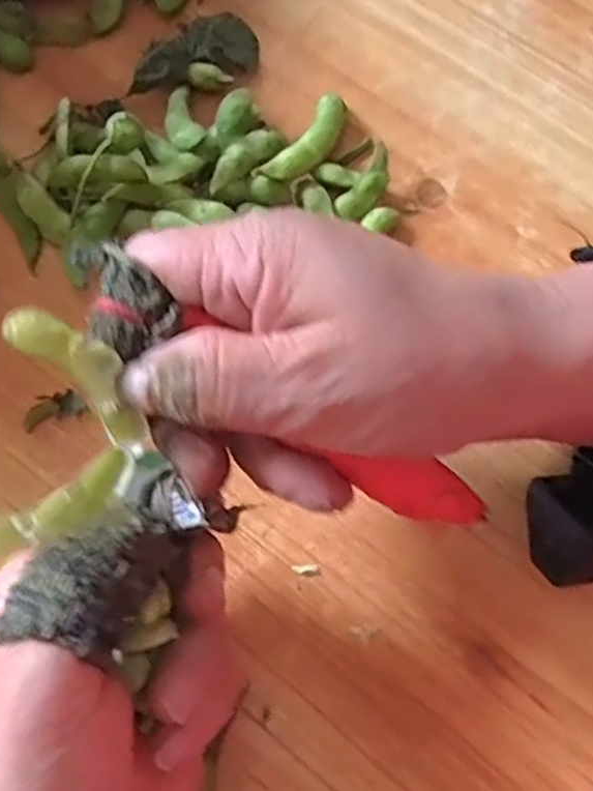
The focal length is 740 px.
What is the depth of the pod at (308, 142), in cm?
30.5
